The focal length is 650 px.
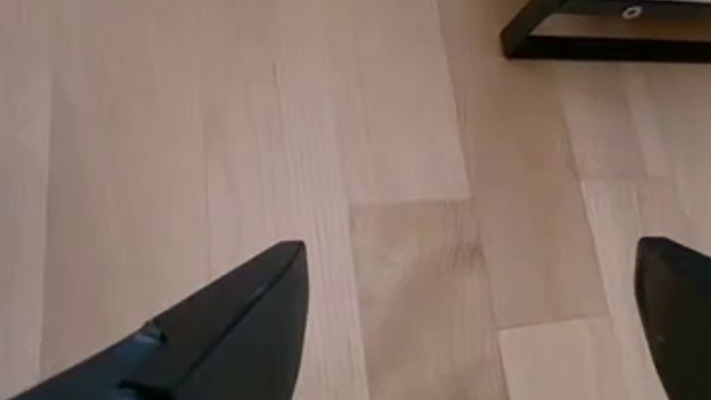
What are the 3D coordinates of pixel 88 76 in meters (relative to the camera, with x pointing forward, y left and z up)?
(0.220, 0.088, 0.041)

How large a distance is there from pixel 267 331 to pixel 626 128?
0.726ft

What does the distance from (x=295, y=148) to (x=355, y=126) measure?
2.4 cm

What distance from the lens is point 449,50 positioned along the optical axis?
0.256 meters

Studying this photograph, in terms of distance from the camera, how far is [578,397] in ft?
0.735

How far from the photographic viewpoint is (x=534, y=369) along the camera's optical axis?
0.734 feet

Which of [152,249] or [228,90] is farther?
[228,90]

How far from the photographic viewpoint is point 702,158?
0.879ft

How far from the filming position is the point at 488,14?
266 millimetres

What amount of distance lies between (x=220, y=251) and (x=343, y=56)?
0.086 meters

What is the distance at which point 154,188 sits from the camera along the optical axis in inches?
8.43

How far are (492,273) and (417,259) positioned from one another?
0.093 feet

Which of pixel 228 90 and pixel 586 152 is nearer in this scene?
pixel 228 90

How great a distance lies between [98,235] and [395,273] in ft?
0.310

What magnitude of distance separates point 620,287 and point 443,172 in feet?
0.264

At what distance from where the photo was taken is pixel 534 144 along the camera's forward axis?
252mm

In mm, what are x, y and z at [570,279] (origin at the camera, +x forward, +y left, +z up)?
(237, -80, -29)

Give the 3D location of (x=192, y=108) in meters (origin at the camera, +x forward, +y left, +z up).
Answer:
(0.225, 0.055, 0.031)

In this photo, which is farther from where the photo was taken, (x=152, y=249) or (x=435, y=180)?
(x=435, y=180)

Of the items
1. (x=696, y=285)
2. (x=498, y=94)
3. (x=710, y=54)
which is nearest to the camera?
(x=696, y=285)

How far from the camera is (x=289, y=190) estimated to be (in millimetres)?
224

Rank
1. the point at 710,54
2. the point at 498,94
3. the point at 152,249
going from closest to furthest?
1. the point at 152,249
2. the point at 498,94
3. the point at 710,54

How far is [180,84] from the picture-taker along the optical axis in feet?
0.743
